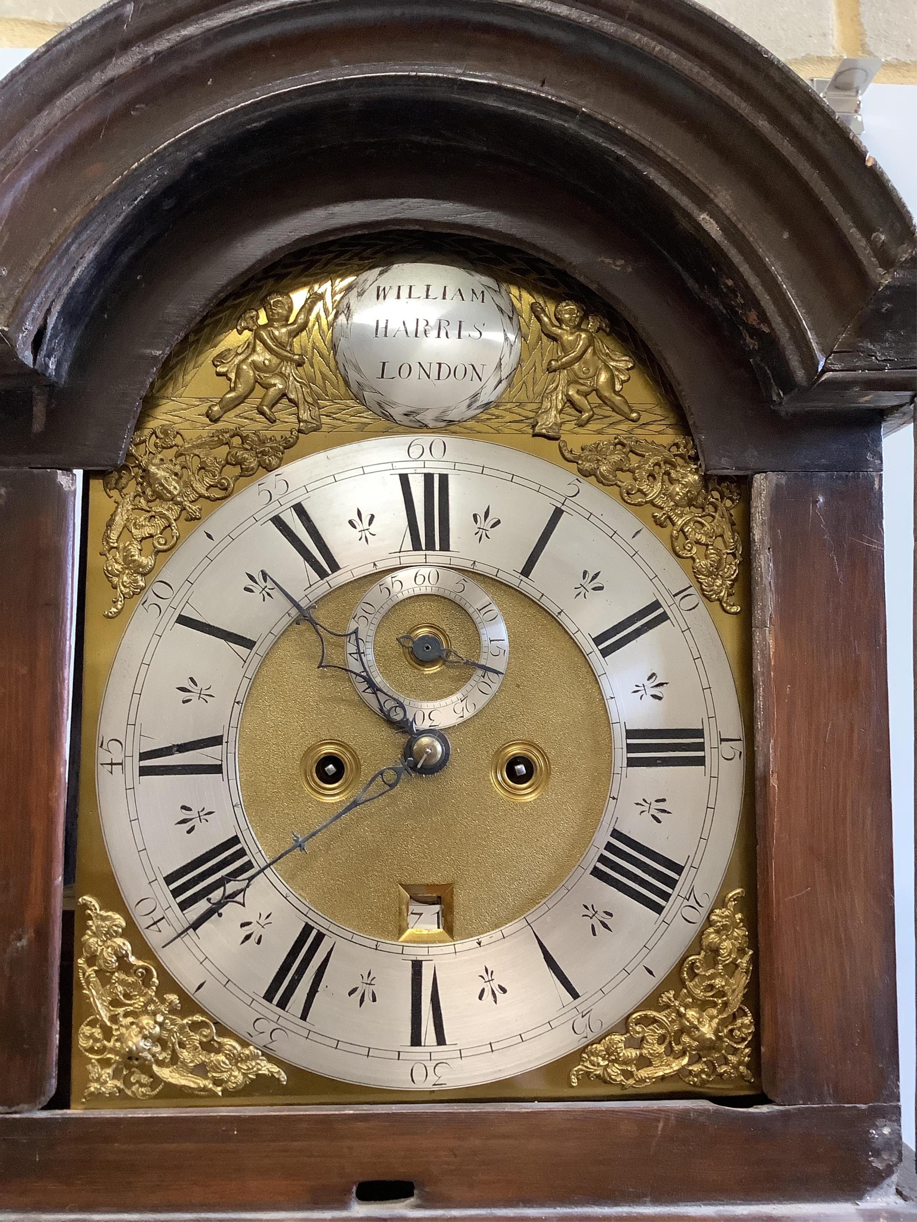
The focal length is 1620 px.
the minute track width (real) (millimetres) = 285
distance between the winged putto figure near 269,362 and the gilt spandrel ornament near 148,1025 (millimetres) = 300
